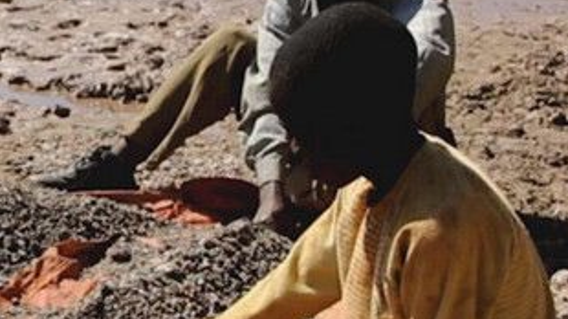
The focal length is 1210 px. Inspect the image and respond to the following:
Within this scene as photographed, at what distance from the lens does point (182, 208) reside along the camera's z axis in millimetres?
4488

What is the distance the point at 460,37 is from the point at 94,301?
18.0ft

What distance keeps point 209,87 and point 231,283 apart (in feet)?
4.03

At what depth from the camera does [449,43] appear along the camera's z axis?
172 inches

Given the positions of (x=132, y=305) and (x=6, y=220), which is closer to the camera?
(x=132, y=305)

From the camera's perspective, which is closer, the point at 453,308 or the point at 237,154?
the point at 453,308

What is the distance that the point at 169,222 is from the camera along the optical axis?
434cm

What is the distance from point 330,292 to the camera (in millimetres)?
2592

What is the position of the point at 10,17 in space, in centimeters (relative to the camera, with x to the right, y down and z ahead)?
(-204, -106, 883)

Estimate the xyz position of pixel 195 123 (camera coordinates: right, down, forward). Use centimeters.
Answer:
(-35, -14, 476)

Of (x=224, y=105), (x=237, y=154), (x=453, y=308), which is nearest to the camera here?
(x=453, y=308)

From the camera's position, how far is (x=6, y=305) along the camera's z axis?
11.8 feet

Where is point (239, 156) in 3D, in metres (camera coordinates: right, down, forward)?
(-0.21, -0.01, 5.72)

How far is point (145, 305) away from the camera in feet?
11.4

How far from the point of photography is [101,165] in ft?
15.6

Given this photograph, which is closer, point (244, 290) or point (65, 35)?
point (244, 290)

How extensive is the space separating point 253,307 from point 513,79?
178 inches

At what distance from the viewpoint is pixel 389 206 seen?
222 centimetres

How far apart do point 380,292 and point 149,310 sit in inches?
52.1

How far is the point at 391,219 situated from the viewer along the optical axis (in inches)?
87.0

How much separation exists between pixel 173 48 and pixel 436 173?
585 centimetres

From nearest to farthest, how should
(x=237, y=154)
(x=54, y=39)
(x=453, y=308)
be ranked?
(x=453, y=308), (x=237, y=154), (x=54, y=39)

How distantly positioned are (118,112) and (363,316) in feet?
14.6
